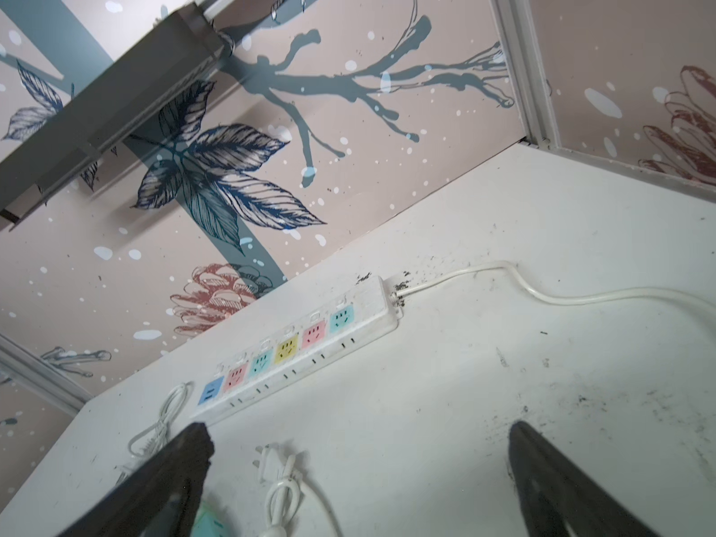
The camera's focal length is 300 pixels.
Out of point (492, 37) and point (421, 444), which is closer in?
point (421, 444)
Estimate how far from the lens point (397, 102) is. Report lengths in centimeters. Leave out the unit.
53.8
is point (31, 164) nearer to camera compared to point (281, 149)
Yes
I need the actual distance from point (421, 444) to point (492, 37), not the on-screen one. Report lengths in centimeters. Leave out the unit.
58.0
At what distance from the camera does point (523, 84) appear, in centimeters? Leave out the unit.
51.2
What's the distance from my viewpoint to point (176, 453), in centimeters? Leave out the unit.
8.0
